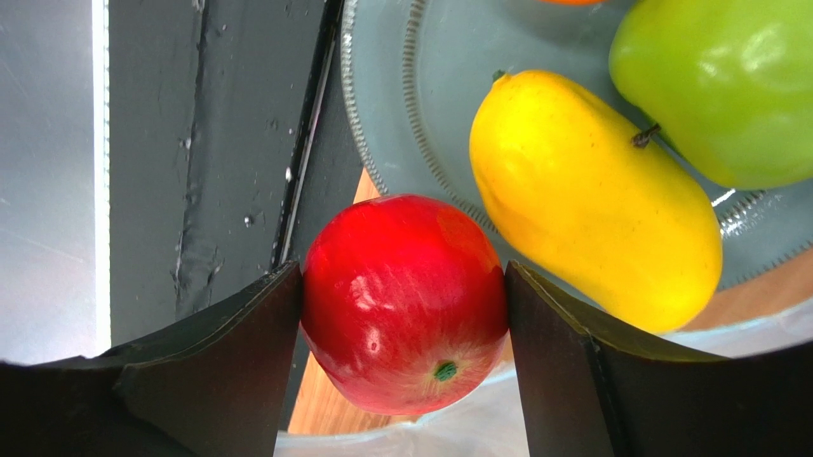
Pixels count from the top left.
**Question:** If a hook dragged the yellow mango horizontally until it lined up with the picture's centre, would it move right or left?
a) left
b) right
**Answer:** a

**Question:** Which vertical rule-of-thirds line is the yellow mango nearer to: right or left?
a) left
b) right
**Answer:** b

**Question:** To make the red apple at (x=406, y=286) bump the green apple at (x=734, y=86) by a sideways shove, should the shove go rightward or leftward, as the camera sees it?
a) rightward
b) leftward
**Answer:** a

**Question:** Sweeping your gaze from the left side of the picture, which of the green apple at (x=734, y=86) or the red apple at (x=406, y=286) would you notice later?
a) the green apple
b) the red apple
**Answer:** a

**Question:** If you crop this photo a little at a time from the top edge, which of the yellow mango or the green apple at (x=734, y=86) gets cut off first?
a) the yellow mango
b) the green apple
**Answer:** b

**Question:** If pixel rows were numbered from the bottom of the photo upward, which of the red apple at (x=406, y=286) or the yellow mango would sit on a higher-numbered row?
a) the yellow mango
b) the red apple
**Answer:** a

